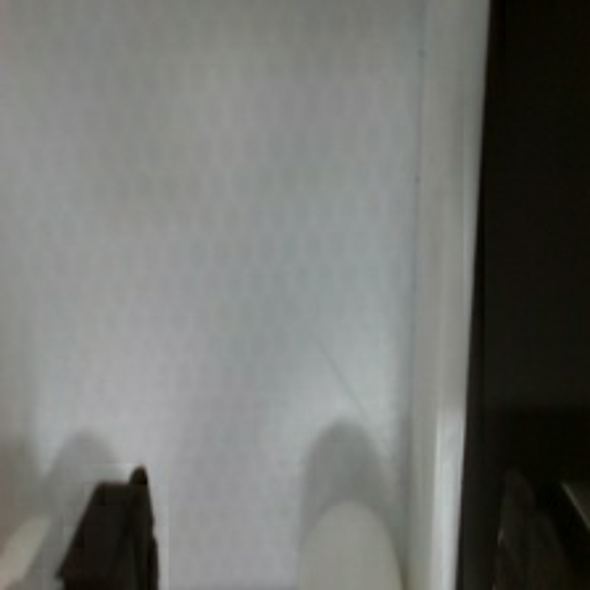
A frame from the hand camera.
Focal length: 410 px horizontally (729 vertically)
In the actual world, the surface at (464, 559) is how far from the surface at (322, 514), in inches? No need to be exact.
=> Roughly 2 inches.
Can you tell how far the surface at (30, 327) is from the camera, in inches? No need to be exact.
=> Close to 5 inches.
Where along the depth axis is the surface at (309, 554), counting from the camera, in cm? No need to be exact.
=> It's about 13 centimetres away.
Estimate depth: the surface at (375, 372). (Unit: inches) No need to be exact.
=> 5 inches, roughly.
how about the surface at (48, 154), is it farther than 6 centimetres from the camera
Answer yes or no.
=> yes
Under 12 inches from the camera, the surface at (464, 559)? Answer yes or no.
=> yes
